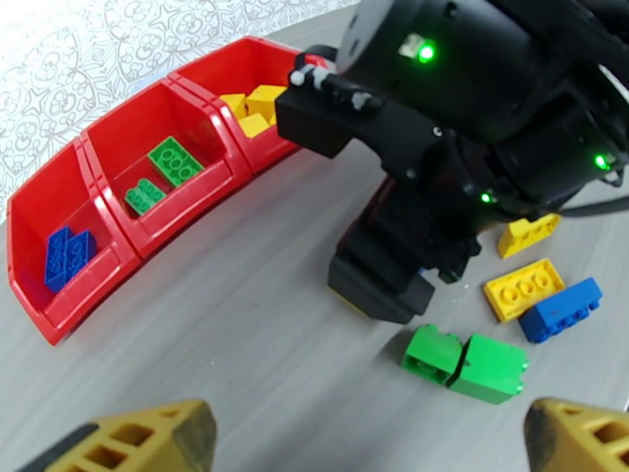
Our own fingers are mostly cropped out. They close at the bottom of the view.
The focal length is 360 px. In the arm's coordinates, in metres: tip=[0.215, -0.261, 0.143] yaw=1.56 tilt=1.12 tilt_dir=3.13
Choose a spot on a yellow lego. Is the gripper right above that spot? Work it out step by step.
Yellow lego: pixel (523, 290)
Spot straight below the gripper: (363, 459)
Offset right in the image ~ 0.122 m
Offset up in the image ~ 0.114 m
Image right, in the arm's axes = (cos(yaw), sin(yaw)) = (cos(1.56), sin(1.56)) = (0.011, 1.000)
Image up, in the arm's axes = (-sin(yaw), cos(yaw)) = (-1.000, 0.011)
Move = offset right * image right + offset up * image up = 0.122 * (0.011, 1.000) + 0.114 * (-1.000, 0.011) = (-0.113, 0.123) m
Target = tip + move = (0.215, -0.261) + (-0.113, 0.123) = (0.102, -0.138) m
Length of the move = sqrt((-0.113)**2 + 0.123**2) = 0.167 m
Lined up (within 0.02 m)? 0.167 >= 0.02, so no
